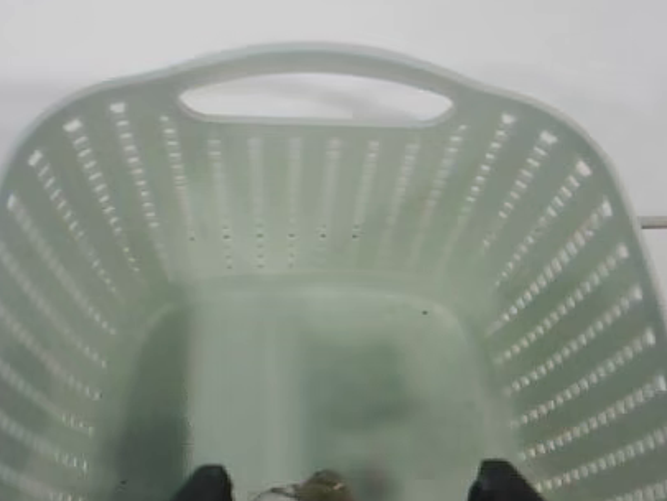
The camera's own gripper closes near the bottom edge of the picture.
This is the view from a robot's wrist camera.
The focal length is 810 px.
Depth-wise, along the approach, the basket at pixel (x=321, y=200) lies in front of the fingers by 131 millimetres.
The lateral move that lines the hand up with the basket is 5 millimetres left.
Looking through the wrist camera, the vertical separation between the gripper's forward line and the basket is 6 millimetres up.
